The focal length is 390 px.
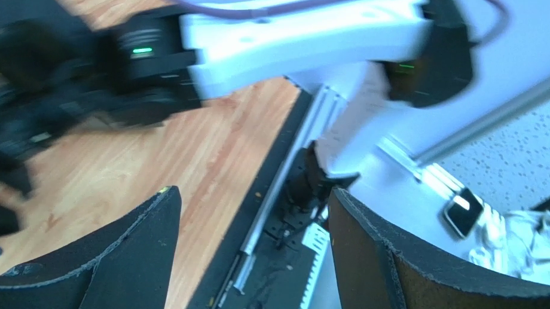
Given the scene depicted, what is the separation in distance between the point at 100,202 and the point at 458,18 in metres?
0.463

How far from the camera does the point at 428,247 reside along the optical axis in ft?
0.304

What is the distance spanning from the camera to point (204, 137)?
0.651 meters

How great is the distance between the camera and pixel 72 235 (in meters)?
0.474

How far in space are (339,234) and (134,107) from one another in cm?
21.6

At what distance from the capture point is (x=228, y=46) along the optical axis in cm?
28.9

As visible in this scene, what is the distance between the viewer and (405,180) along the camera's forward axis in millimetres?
878

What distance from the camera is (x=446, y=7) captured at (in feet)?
0.975

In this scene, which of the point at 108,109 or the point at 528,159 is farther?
the point at 528,159

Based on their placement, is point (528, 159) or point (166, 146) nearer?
point (166, 146)

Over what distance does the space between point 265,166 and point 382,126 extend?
285 millimetres

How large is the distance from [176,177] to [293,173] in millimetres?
223

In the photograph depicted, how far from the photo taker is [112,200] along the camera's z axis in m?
0.521

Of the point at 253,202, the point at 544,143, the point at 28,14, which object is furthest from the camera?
the point at 544,143

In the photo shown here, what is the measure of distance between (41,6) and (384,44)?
248 millimetres

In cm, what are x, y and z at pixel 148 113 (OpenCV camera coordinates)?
(-10.2, -3.3, 30.5)

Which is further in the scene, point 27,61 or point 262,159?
point 262,159

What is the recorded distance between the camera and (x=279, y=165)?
710 millimetres

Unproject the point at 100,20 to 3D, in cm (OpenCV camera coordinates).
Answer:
(-30.2, -23.2, 65.0)

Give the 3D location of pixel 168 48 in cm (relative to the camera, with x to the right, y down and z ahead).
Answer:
(-8.1, -8.1, 29.0)

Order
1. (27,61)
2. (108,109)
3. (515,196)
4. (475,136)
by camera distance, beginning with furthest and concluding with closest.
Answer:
(515,196)
(475,136)
(108,109)
(27,61)

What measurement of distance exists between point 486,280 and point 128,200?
1.718 ft

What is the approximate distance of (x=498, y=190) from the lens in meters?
2.426
